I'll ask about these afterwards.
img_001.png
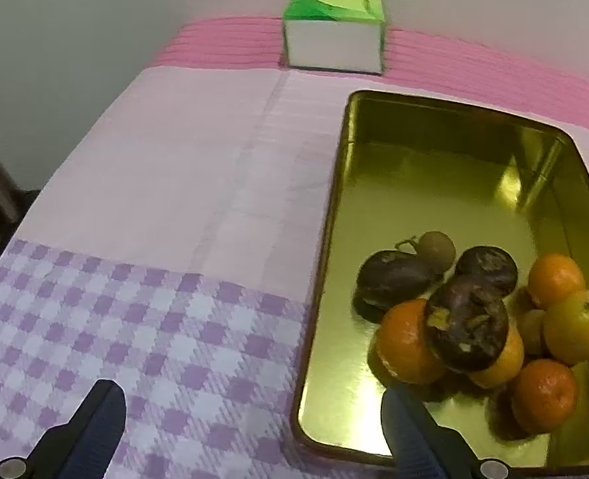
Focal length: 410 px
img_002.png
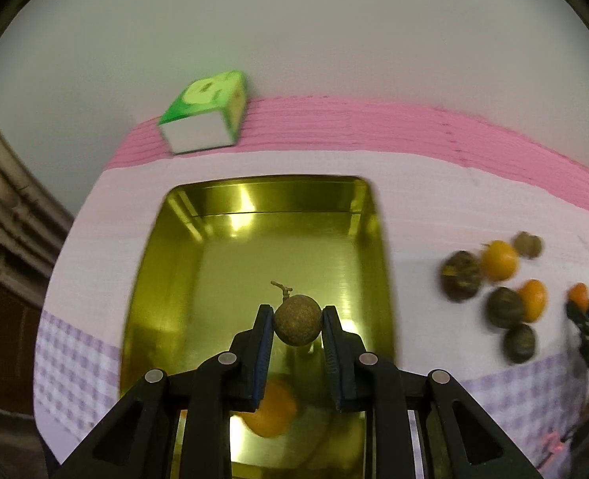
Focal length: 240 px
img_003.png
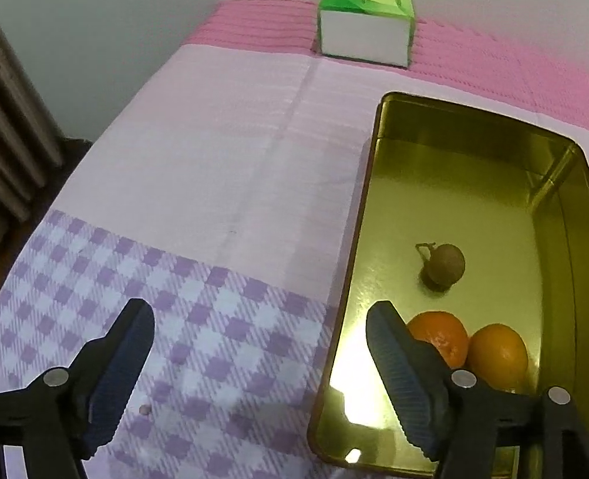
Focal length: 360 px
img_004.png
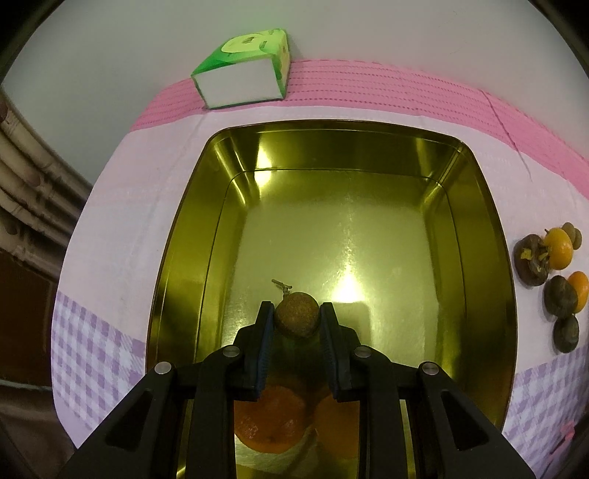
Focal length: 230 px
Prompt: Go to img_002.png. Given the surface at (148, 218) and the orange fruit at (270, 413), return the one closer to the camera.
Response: orange fruit at (270, 413)

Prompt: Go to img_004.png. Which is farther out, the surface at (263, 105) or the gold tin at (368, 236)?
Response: surface at (263, 105)

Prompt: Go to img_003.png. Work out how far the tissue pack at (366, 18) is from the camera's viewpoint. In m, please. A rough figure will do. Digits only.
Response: 0.29

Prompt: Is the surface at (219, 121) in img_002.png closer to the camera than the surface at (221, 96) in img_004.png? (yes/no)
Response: no

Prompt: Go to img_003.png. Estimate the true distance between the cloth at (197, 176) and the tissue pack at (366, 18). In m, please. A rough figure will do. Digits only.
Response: 0.22

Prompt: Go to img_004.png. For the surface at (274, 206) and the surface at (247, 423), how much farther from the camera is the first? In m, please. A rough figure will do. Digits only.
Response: 0.08

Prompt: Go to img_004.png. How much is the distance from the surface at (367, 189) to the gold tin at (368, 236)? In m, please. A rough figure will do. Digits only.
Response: 0.04

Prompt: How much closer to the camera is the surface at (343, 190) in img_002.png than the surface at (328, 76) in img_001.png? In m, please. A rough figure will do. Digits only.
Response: 0.19

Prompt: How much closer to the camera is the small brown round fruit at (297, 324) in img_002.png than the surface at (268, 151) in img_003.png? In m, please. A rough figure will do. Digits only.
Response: 0.16

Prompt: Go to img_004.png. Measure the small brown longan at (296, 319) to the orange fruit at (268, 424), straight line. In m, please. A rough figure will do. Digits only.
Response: 0.05

